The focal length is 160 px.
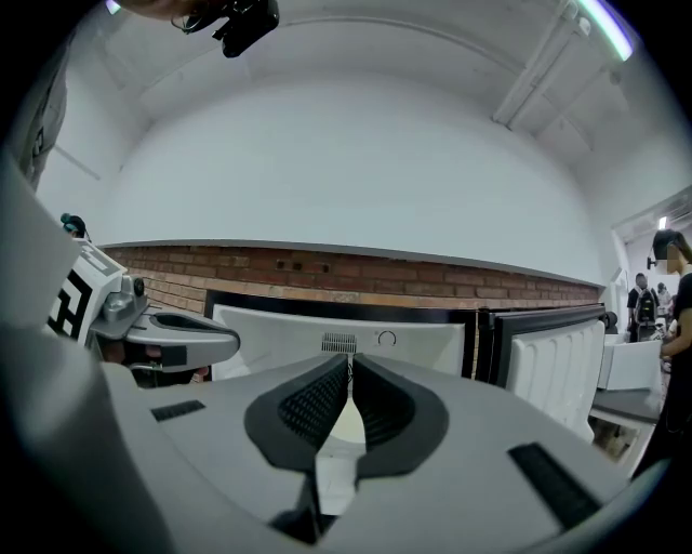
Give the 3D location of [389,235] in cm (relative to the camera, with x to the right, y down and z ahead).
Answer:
(14.4, -14.1, 54.3)

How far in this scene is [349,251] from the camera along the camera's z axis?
1.897 feet

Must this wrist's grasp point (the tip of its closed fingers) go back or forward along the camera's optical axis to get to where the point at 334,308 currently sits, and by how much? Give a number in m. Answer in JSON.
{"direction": "forward", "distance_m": 0.100}

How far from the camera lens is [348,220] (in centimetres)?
54.5

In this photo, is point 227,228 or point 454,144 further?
point 454,144

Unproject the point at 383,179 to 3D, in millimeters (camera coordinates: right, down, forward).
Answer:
(140, -384, 583)

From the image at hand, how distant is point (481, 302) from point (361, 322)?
0.76 meters

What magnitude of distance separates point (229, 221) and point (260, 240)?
17.1 centimetres

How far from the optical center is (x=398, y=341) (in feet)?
1.27

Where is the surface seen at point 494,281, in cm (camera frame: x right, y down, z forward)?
(73.8, 2.7, 65.9)

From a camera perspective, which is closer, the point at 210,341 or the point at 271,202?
the point at 210,341

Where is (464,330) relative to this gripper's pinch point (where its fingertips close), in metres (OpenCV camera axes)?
(0.174, 0.025, 0.093)

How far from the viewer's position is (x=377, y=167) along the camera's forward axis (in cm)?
59.3

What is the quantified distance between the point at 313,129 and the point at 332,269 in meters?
0.70

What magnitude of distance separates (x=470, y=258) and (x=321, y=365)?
0.68 m

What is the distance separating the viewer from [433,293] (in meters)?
0.65

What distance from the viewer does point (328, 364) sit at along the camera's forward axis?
96 mm

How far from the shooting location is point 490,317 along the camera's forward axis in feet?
0.52

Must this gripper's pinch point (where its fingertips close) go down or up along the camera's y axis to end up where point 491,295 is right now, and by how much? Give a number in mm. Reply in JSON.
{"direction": "down", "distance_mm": 43}

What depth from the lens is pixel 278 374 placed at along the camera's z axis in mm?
72

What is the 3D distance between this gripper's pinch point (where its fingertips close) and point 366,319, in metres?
0.10

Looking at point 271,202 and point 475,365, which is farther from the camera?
point 271,202

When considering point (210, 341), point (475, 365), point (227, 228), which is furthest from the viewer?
point (227, 228)

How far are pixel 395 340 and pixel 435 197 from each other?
0.57m

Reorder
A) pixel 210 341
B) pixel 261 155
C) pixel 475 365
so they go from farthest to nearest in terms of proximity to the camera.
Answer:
pixel 261 155, pixel 475 365, pixel 210 341

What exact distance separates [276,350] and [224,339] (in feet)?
0.98

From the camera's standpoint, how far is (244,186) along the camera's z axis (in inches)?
22.10
